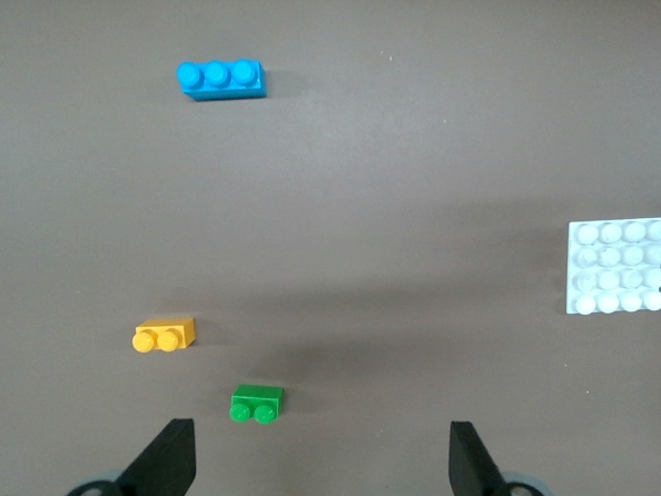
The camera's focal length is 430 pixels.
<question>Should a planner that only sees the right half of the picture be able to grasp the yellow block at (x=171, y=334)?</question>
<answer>no</answer>
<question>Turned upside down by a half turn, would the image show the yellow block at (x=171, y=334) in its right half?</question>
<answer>yes</answer>
